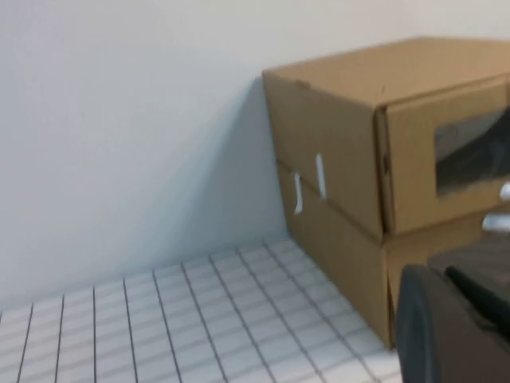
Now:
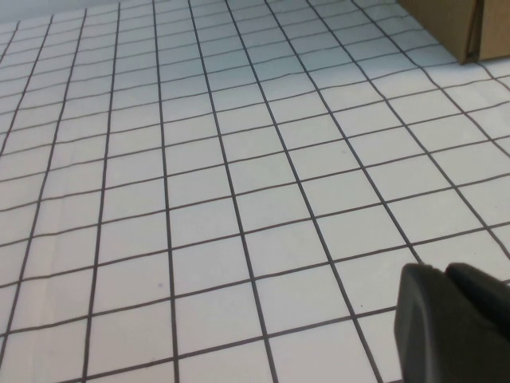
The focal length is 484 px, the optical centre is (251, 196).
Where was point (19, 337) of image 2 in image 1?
out of view
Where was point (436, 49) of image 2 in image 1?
[366, 332]
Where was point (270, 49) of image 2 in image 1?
[232, 338]
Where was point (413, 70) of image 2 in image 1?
[352, 360]
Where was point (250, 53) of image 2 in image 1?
[215, 343]
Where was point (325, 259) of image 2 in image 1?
out of view
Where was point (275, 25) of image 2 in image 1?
[232, 310]
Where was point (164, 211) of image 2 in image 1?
out of view
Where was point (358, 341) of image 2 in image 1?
out of view
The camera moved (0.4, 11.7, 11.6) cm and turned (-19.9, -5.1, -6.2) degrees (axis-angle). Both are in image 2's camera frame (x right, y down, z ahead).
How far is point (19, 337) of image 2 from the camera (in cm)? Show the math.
Match in image 1: out of view, so can't triangulate
Depth ~ 28.0 cm
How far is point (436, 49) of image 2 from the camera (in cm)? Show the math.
Match in image 1: (366, 332)
Lens distortion: small
Without the rotation = (366, 332) rotated by (19.9, 5.1, 6.2) degrees = (401, 175)
Shift in y = 175 - 49 = 126 px
Pixels from centre = 175 - 196 = -21 px
Depth = (focal length * move down - pixels from centre * move ahead) / shift = (484 * 11.7 - (-21) * 11.6) / 126 = (5662.8 - (-243.6)) / 126 = 5906.4 / 126 = 46.9 cm
